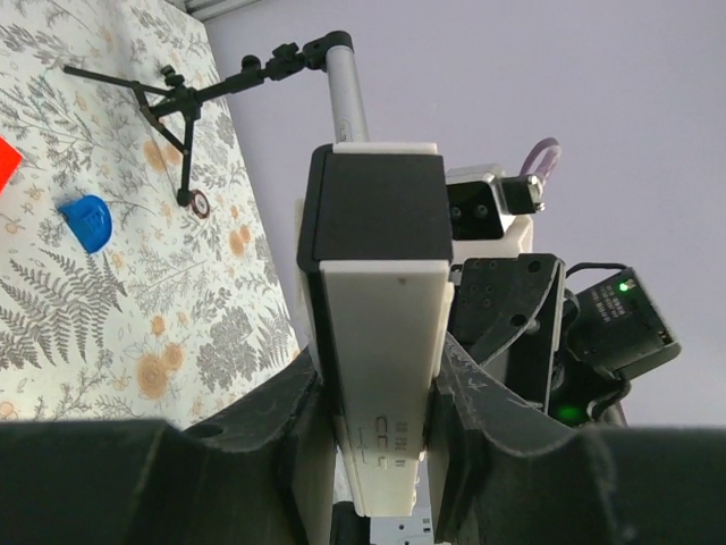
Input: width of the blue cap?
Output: around 3.8 cm
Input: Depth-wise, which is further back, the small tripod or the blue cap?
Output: the small tripod
